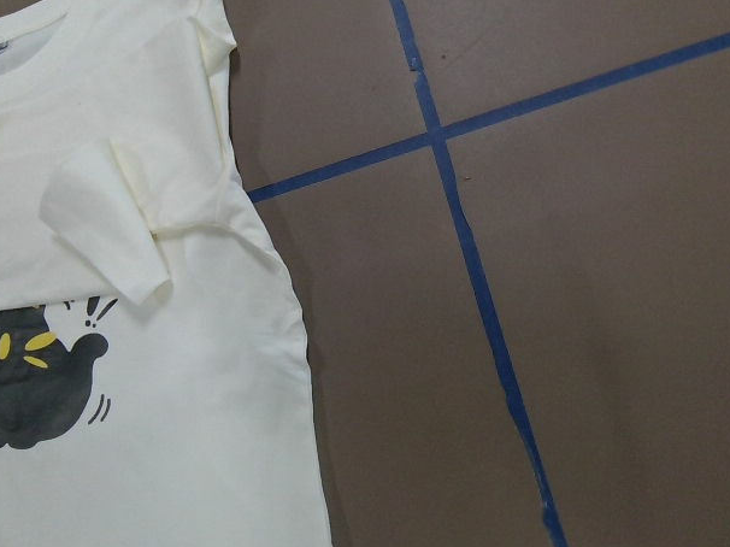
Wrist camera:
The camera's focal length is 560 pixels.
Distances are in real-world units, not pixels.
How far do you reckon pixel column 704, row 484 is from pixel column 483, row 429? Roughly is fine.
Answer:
12 centimeters
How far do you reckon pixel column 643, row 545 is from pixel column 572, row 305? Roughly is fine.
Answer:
14 centimeters
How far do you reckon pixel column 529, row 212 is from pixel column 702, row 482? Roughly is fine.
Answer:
18 centimeters
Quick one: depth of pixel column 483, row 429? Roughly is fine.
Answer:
34 centimeters
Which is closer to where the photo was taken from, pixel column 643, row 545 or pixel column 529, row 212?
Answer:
pixel column 643, row 545
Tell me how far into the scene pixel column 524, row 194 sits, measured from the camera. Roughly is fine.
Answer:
36 centimeters
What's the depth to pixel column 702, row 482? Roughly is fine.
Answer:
31 centimeters
